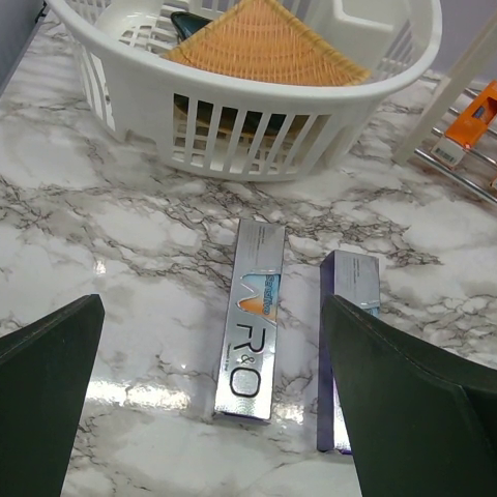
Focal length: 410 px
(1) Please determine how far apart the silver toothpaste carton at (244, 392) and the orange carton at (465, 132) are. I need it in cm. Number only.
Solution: 40.8
